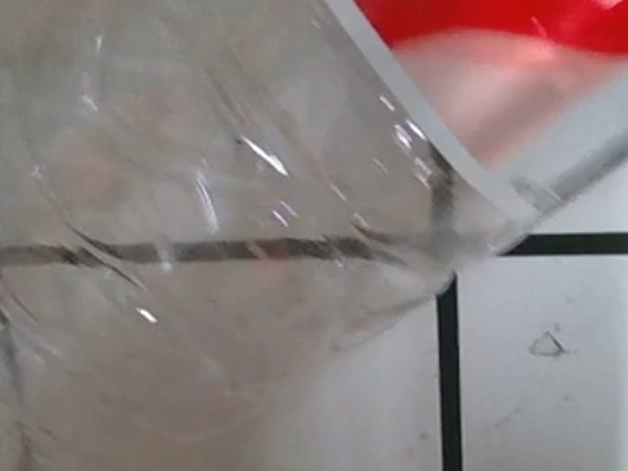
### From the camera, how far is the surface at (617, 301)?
about 135 millimeters

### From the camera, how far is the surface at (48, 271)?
about 168 millimeters

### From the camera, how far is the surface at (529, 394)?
about 142 millimeters

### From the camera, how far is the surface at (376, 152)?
about 143 millimeters

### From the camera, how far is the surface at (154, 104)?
about 155 millimeters

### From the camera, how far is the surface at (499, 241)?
about 140 millimeters

